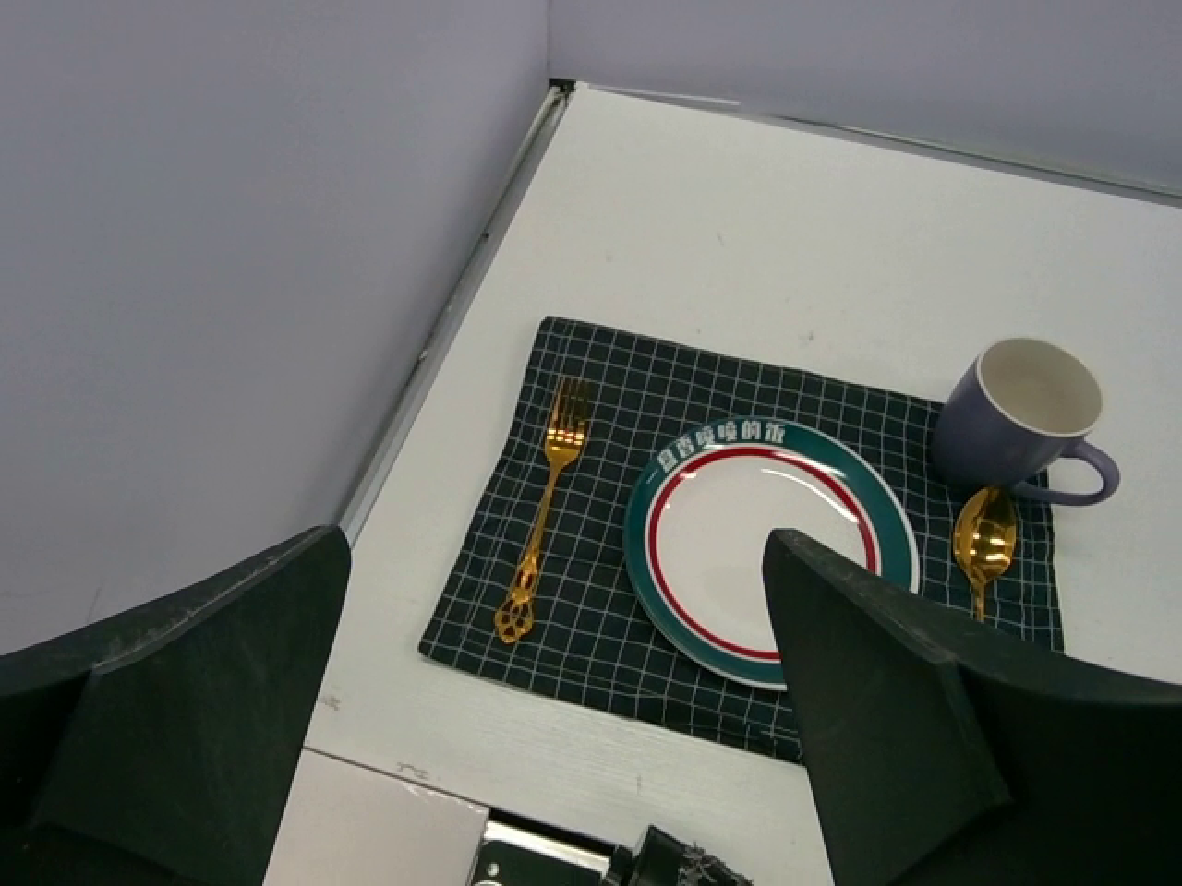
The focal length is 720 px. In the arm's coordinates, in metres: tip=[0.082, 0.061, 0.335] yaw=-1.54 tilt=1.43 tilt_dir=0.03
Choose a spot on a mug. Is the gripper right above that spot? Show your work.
Mug: at (1024, 432)
Where the gripper would land: (563, 770)
Error right in the picture ≈ 0.283 m
Error up in the picture ≈ 0.181 m
Picture right, in the arm's axes = (cos(yaw), sin(yaw)) = (cos(-1.54), sin(-1.54)) = (0.031, -1.000)
Picture up, in the arm's axes = (-sin(yaw), cos(yaw)) = (1.000, 0.031)
Move = error right × picture right + error up × picture up = 0.283 × (0.031, -1.000) + 0.181 × (1.000, 0.031) = (0.190, -0.277) m
New position = tip + move = (0.082, 0.061) + (0.190, -0.277) = (0.272, -0.216) m
Length of the move = √(0.190² + (-0.277)²) = 0.336 m
Lined up (within 0.02 m)? 0.336 ≥ 0.02, so no
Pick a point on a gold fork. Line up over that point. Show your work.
Gold fork: at (567, 416)
Where the gripper would land: (563, 770)
Error right in the picture ≈ -0.001 m
Error up in the picture ≈ 0.245 m
Picture right, in the arm's axes = (cos(yaw), sin(yaw)) = (cos(-1.54), sin(-1.54)) = (0.031, -1.000)
Picture up, in the arm's axes = (-sin(yaw), cos(yaw)) = (1.000, 0.031)
Move = error right × picture right + error up × picture up = -0.001 × (0.031, -1.000) + 0.245 × (1.000, 0.031) = (0.245, 0.009) m
New position = tip + move = (0.082, 0.061) + (0.245, 0.009) = (0.327, 0.070) m
Length of the move = √(0.245² + 0.009²) = 0.245 m
Lined up already (within 0.02 m)? 0.245 ≥ 0.02, so no
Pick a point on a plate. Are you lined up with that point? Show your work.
Plate: at (732, 480)
Where the gripper would land: (563, 770)
Error right in the picture ≈ 0.118 m
Error up in the picture ≈ 0.193 m
Picture right, in the arm's axes = (cos(yaw), sin(yaw)) = (cos(-1.54), sin(-1.54)) = (0.031, -1.000)
Picture up, in the arm's axes = (-sin(yaw), cos(yaw)) = (1.000, 0.031)
Move = error right × picture right + error up × picture up = 0.118 × (0.031, -1.000) + 0.193 × (1.000, 0.031) = (0.197, -0.112) m
New position = tip + move = (0.082, 0.061) + (0.197, -0.112) = (0.279, -0.051) m
Length of the move = √(0.197² + (-0.112)²) = 0.227 m
Lined up (within 0.02 m)? 0.227 ≥ 0.02, so no
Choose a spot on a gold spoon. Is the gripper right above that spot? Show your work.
Gold spoon: at (987, 525)
Where the gripper would land: (563, 770)
Error right in the picture ≈ 0.288 m
Error up in the picture ≈ 0.153 m
Picture right, in the arm's axes = (cos(yaw), sin(yaw)) = (cos(-1.54), sin(-1.54)) = (0.031, -1.000)
Picture up, in the arm's axes = (-sin(yaw), cos(yaw)) = (1.000, 0.031)
Move = error right × picture right + error up × picture up = 0.288 × (0.031, -1.000) + 0.153 × (1.000, 0.031) = (0.162, -0.283) m
New position = tip + move = (0.082, 0.061) + (0.162, -0.283) = (0.244, -0.222) m
Length of the move = √(0.162² + (-0.283)²) = 0.326 m
Lined up (within 0.02 m)? 0.326 ≥ 0.02, so no
